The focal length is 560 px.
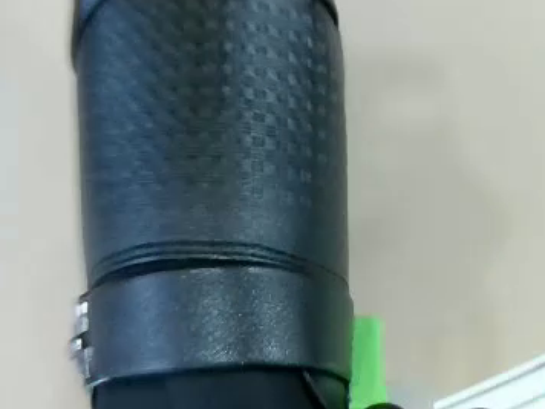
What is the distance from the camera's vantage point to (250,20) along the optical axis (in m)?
0.118

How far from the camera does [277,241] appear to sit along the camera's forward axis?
0.113 meters

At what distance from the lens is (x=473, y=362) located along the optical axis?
0.301 meters

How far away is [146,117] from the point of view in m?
0.118

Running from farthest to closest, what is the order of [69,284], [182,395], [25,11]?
1. [69,284]
2. [25,11]
3. [182,395]

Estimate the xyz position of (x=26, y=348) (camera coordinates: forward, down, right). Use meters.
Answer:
(0.318, 0.089, -0.155)

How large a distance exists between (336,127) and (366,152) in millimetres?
159

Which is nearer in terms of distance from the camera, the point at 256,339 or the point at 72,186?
the point at 256,339

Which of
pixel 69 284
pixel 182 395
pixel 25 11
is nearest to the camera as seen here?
pixel 182 395

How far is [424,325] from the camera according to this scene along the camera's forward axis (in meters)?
0.299

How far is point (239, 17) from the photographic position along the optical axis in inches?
4.63

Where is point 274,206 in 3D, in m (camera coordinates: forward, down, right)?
(0.114, 0.000, 0.000)

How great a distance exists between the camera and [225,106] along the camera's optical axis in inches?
4.57

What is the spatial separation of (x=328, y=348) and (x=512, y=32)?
0.228m

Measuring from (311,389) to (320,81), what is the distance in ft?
0.221

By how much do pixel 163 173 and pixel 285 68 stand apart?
35mm

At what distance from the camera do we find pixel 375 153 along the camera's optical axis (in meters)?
0.284

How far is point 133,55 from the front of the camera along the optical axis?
12.1cm

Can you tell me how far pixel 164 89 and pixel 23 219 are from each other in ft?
0.736

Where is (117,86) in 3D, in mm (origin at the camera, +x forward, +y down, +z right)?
(122, -27, -36)

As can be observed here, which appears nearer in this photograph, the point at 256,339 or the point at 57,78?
the point at 256,339

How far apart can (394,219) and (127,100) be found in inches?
7.77
